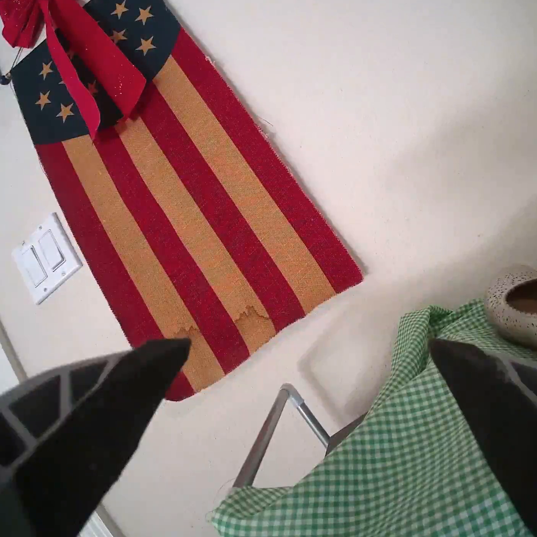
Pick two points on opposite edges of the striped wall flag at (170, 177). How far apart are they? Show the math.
Real size ≈ 33.6 cm
Edges: (78, 244), (252, 119)
Size in pixels = √((252 - 78)² + (244 - 119)²) = 214 px
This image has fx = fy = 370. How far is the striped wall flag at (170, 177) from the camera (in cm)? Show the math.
Depth = focal length · real size / size in pixels = 370 · 33.6 / 214 = 58.1 cm
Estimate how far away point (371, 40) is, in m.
0.550
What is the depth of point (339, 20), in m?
0.561
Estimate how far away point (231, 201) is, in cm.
54.8
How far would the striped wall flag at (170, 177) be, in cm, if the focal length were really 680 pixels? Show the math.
Depth = focal length · real size / size in pixels = 680 · 33.6 / 214 = 106.8 cm
